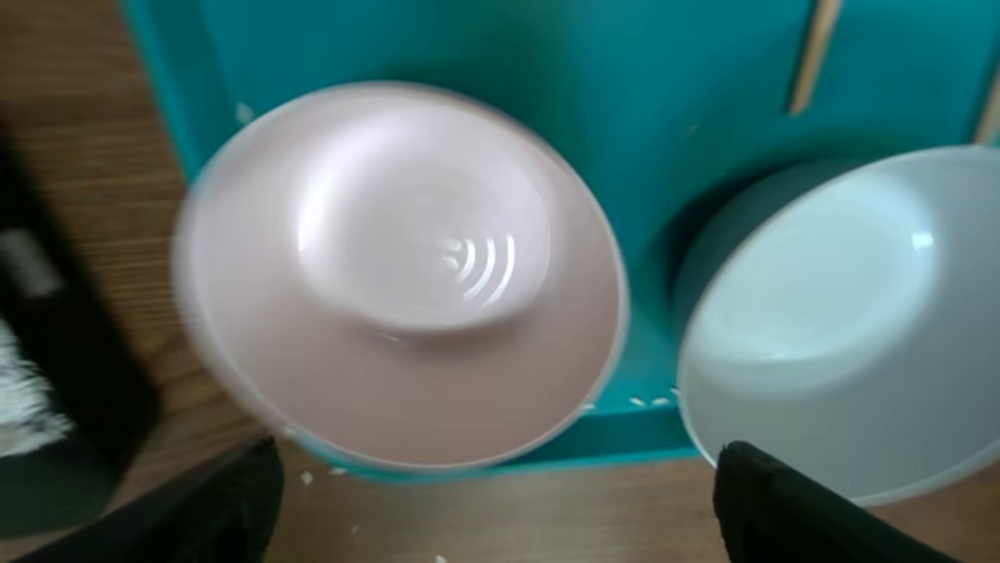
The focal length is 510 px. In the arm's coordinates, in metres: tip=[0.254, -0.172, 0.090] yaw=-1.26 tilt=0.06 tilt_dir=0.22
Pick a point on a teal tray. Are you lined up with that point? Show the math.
Teal tray: at (647, 80)
Spot straight below the gripper: (498, 283)
Gap right in the picture ≈ 0.047 m
Gap up in the picture ≈ 0.066 m
Picture right, in the arm's axes = (cos(yaw), sin(yaw)) = (cos(-1.26), sin(-1.26)) = (0.306, -0.952)
Picture up, in the arm's axes = (-sin(yaw), cos(yaw)) = (0.952, 0.306)
Move = gap right * picture right + gap up * picture up = 0.047 * (0.306, -0.952) + 0.066 * (0.952, 0.306) = (0.077, -0.025) m
Target = tip + move = (0.254, -0.172) + (0.077, -0.025) = (0.331, -0.197) m
Distance to move = sqrt(0.077^2 + (-0.025)^2) = 0.081 m
Lined up (within 0.02 m)? 0.081 >= 0.02, so no
